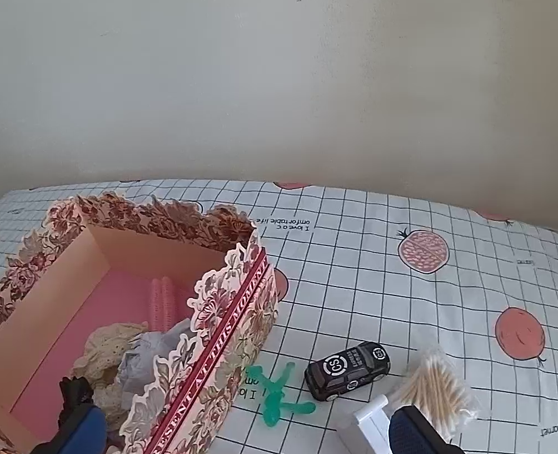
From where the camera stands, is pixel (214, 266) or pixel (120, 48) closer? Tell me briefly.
That would be pixel (214, 266).
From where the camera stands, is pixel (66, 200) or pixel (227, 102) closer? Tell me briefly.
That would be pixel (66, 200).
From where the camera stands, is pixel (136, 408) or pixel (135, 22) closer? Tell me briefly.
That would be pixel (136, 408).
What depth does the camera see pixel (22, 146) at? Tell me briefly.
Around 649 mm.
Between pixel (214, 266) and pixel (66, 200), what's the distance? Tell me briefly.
Best guess: 180 mm.
